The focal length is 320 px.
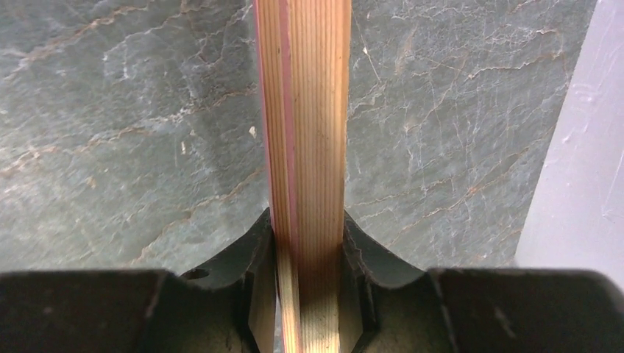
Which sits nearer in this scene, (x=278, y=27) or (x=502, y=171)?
(x=278, y=27)

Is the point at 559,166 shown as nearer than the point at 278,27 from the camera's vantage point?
No

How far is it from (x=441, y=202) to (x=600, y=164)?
0.162 meters

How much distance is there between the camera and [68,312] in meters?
0.031

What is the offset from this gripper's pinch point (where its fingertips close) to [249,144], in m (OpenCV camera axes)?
(-0.028, -0.033, 0.009)

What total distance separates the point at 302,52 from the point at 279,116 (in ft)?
0.059

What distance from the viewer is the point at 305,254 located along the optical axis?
0.104 m

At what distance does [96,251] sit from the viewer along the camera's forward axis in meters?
0.145

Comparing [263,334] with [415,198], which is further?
[415,198]

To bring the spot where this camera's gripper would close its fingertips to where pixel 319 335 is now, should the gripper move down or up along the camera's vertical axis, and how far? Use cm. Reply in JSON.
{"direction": "down", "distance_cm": 4.3}

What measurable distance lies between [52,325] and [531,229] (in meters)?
0.417

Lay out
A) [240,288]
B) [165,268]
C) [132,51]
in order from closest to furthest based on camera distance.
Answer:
[240,288] < [132,51] < [165,268]

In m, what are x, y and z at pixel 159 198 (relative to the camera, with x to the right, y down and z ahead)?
(-0.071, 0.010, 0.148)

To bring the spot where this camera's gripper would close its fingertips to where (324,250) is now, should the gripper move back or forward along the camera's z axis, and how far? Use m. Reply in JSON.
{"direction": "back", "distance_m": 0.044}

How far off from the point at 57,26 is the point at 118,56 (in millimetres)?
19

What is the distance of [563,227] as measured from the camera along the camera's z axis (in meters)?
0.325

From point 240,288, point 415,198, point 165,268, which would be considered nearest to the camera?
point 240,288

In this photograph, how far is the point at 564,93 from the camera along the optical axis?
0.270 metres

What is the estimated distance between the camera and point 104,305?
0.031m

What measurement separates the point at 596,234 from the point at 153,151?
0.384 m

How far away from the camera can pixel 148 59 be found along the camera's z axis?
0.124 meters

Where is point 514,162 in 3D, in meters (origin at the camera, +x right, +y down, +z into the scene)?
(0.180, -0.014, 0.278)

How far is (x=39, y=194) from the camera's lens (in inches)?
4.95

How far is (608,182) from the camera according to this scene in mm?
281

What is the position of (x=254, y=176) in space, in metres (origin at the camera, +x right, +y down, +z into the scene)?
(-0.029, -0.001, 0.166)

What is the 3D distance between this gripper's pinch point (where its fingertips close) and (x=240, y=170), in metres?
0.041

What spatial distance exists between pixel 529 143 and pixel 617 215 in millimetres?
104
